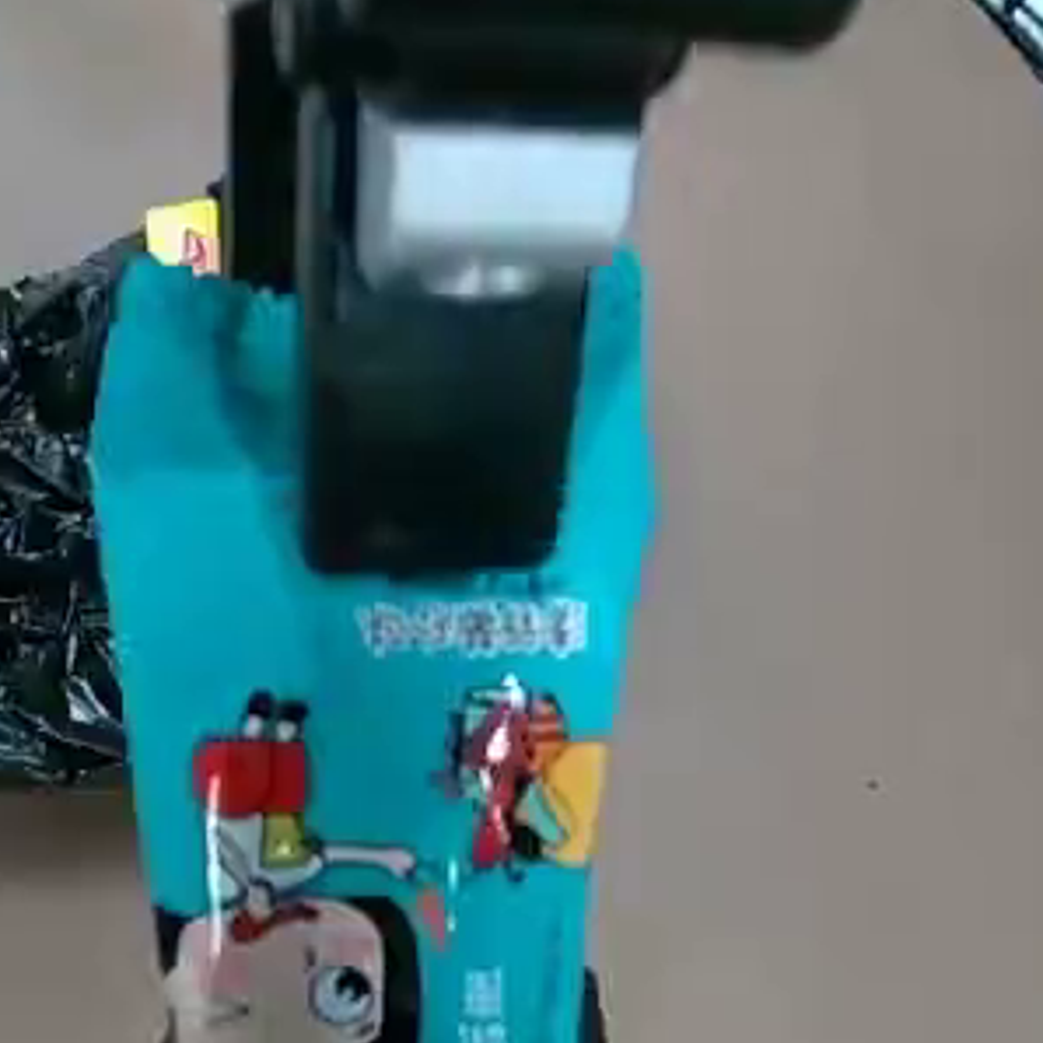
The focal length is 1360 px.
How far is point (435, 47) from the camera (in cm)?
7.5
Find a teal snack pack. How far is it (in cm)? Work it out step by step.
Position in the image: (369, 757)
Edge pixels: (141, 822), (596, 822)
Span in the image = 596 - 141 = 455 px
True span ~ 3.6 cm
Distance from the camera = focal length * true span / span in the image = 1360 * 3.6 / 455 = 10.8 cm
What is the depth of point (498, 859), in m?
0.106
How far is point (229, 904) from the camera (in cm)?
10.6
